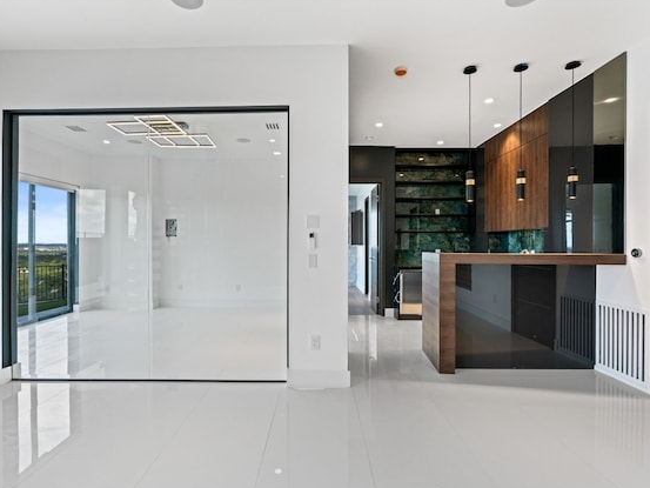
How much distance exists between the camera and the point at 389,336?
5320mm

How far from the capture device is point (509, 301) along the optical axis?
3.97 meters

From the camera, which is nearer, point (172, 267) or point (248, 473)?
point (248, 473)

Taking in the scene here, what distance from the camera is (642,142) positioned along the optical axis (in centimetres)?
348

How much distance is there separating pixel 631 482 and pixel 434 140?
211 inches

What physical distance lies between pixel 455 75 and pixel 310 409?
11.6 ft

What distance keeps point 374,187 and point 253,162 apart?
4.20 m

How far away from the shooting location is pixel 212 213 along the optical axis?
11.9 ft

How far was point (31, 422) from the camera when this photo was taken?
2667 millimetres

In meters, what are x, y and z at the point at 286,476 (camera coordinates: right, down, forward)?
(-0.21, 1.24, 2.08)

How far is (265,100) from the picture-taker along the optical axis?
11.4 feet

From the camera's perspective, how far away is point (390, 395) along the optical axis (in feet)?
10.6

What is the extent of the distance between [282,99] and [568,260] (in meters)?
2.92

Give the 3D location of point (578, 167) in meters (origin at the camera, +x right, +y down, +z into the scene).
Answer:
(2.66, -0.80, 4.20)

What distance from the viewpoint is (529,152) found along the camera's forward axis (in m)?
5.24

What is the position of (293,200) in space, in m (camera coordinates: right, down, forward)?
(-0.28, -0.38, 3.45)

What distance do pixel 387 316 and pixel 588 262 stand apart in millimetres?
3565

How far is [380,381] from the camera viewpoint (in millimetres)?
3575

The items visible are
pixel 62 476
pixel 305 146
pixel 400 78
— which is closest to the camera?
pixel 62 476

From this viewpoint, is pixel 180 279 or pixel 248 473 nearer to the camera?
pixel 248 473

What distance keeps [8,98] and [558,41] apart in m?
4.91

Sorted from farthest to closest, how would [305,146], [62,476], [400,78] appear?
[400,78] > [305,146] > [62,476]
